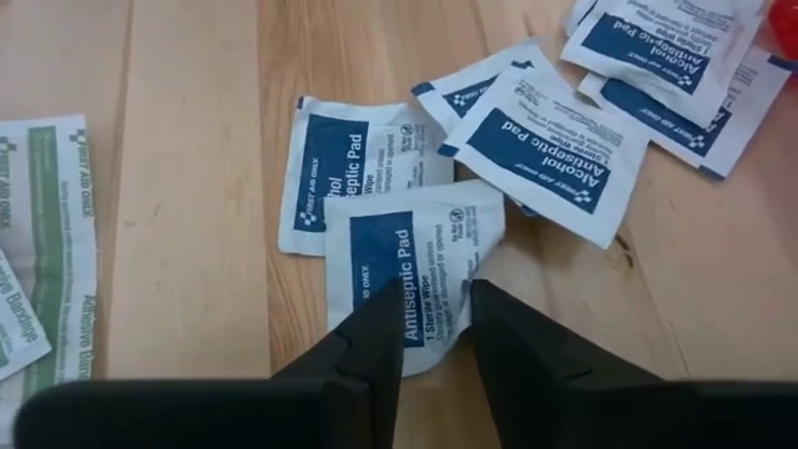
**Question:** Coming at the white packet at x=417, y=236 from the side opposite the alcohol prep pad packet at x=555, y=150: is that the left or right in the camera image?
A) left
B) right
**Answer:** A)

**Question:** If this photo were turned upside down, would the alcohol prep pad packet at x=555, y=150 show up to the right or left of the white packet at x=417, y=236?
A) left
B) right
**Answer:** A)

